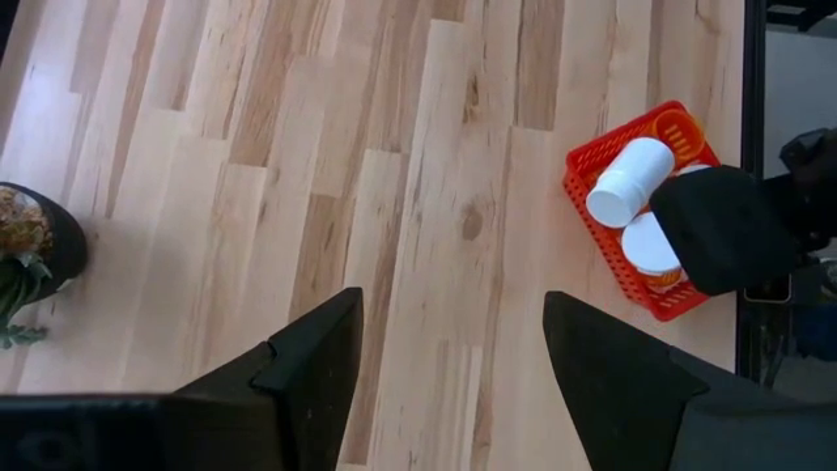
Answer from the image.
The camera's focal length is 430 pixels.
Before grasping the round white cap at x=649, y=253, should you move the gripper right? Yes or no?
yes
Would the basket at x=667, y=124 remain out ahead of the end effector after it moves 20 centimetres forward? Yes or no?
yes
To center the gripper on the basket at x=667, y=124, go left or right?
right
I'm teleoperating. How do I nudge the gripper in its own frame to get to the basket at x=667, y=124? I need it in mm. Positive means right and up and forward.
(194, 26, 265)
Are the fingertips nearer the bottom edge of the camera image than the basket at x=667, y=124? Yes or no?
yes
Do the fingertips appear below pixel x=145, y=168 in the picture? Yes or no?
yes
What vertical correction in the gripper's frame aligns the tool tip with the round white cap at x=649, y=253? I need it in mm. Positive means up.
-56
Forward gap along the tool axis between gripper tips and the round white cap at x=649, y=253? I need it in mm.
184
